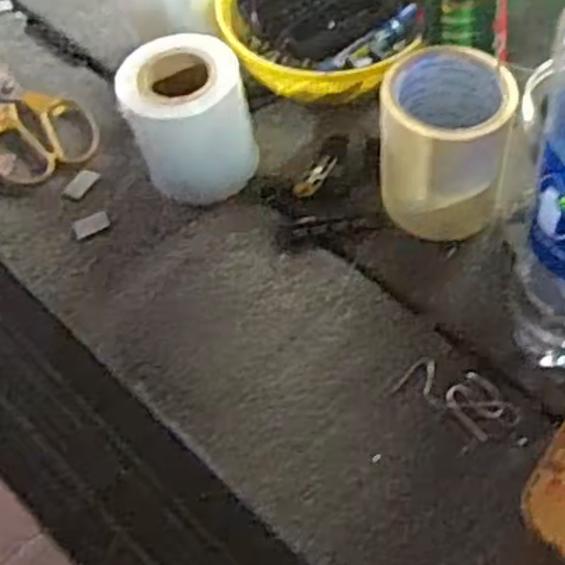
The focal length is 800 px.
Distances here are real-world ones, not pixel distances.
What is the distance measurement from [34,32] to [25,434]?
0.408m

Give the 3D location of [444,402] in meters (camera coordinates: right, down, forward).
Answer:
(0.108, 0.078, 0.530)

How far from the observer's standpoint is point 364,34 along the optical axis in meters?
0.678

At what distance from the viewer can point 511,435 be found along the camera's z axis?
511mm

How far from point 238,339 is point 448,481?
17.5cm

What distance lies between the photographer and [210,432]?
54.1cm

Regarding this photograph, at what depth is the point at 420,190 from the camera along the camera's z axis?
0.558 meters

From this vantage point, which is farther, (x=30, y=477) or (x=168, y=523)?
(x=30, y=477)

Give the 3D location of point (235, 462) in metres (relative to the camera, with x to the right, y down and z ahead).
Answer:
(-0.025, 0.110, 0.527)

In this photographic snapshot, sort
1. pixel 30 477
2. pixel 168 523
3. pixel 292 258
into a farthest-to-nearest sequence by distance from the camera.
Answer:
pixel 292 258
pixel 30 477
pixel 168 523

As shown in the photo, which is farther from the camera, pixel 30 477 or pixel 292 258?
pixel 292 258

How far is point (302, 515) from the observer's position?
19.80 inches

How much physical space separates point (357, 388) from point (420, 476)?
73 millimetres

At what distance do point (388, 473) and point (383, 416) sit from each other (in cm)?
3.8

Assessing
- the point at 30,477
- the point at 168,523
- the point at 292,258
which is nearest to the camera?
the point at 168,523

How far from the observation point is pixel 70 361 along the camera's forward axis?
0.544 metres

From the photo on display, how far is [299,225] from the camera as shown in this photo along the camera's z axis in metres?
0.625

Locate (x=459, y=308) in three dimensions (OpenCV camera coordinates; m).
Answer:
(0.127, 0.019, 0.567)

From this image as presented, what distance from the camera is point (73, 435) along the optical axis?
0.530 m

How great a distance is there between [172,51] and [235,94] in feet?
0.196

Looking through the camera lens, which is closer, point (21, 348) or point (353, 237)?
point (21, 348)

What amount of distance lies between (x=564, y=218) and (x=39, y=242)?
0.397 meters

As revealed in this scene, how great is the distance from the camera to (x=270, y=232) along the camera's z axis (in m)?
0.625
